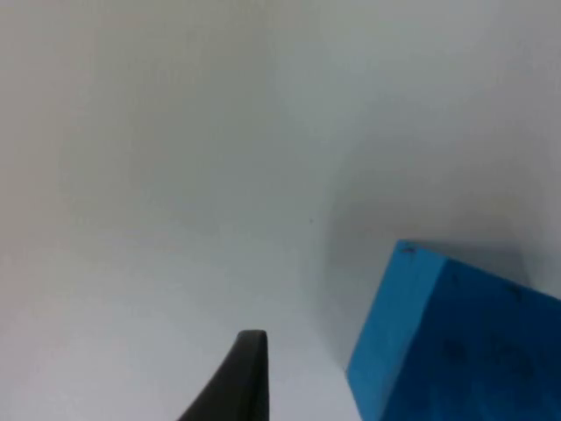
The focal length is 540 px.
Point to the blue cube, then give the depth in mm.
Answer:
(456, 346), 129 mm

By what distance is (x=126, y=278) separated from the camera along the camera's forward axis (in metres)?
0.175

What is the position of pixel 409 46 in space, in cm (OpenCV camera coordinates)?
(4.1, -5.6, 17.5)

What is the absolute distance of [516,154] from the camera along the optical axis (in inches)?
6.93

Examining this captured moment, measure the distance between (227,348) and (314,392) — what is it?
0.105 ft

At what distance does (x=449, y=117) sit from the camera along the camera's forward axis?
6.91 inches

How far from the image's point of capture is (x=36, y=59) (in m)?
0.172

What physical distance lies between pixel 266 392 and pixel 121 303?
0.084 metres

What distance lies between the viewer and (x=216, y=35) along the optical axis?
0.173 metres

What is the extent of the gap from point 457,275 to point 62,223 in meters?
0.122

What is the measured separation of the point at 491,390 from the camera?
12.9 cm

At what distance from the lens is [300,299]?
0.176 metres

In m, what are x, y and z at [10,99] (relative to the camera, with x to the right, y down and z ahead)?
(-0.087, -0.038, 0.173)

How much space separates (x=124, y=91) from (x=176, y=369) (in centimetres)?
9.1

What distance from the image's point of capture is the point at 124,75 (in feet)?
0.567
